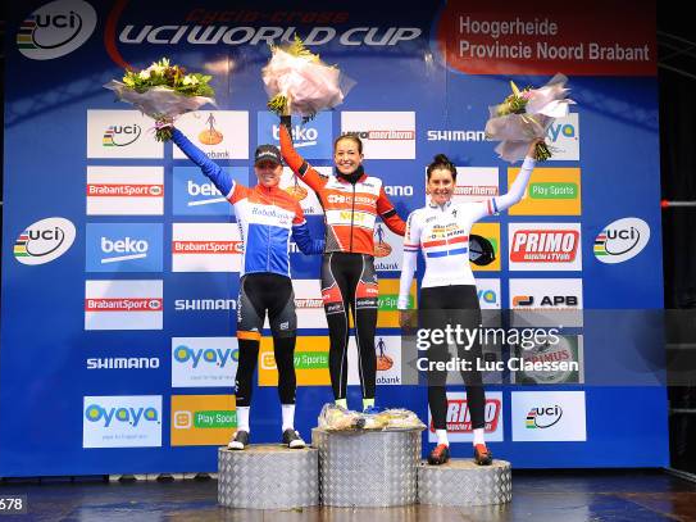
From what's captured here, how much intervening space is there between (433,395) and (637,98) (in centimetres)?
297

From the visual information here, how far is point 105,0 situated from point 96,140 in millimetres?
1027

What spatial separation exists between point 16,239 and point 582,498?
13.7 ft

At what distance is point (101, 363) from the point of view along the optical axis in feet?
21.5

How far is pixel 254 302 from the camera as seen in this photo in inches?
220

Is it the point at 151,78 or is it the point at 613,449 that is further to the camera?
the point at 613,449

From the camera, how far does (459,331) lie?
5.54 meters

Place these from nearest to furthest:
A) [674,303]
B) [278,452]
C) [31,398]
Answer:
[278,452] < [31,398] < [674,303]

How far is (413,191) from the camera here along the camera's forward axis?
681 centimetres

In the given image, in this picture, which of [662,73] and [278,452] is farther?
[662,73]

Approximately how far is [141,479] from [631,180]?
13.7 ft

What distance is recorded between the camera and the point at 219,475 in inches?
207

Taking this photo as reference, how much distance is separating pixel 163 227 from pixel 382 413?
2.31m

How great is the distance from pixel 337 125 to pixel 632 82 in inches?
88.1

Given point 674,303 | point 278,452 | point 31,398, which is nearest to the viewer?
point 278,452

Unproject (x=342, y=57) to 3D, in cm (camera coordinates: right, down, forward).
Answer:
(-4, -150, 690)

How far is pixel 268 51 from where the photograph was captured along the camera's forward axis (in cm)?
686

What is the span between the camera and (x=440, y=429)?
221 inches

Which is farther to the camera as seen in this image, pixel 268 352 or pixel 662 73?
pixel 662 73

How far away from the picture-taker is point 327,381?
21.9 ft

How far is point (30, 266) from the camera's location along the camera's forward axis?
6569mm

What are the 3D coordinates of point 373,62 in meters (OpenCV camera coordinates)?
(0.19, -1.46, 6.91)

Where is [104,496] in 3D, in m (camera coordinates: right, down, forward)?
(-1.51, 1.46, 5.78)
